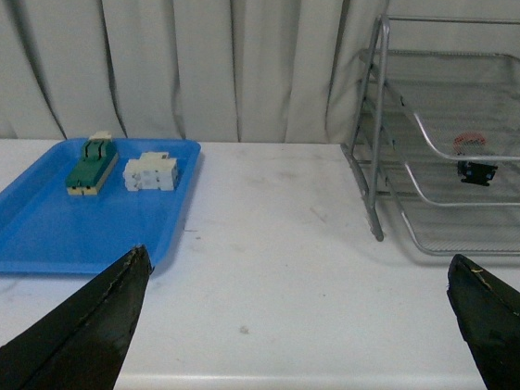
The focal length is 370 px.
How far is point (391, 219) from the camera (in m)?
0.54
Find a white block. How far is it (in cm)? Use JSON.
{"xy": [150, 173], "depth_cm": 57.1}
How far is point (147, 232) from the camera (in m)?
0.50
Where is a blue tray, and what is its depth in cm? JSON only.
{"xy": [29, 222], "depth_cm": 51.5}
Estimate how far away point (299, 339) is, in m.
0.37
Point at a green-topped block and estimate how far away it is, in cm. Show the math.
Location: (91, 166)
Opposite edges: (79, 159), (109, 175)
Size in pixels = sqrt((109 - 79)^2 + (175 - 159)^2) = 34 px
Real size ≈ 5.6 cm
Distance from the camera = focal length * real size / size in pixels = 370 * 5.6 / 34 = 60.9 cm
